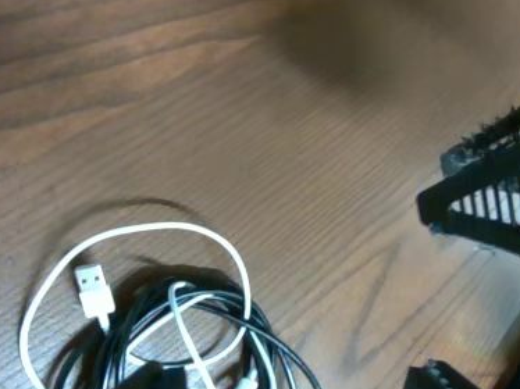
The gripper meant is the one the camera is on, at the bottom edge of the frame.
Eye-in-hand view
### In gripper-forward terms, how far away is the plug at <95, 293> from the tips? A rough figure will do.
5 in

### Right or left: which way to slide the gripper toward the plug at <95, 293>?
left

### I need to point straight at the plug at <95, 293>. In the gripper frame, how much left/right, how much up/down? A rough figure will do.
left 4 in; down 2 in

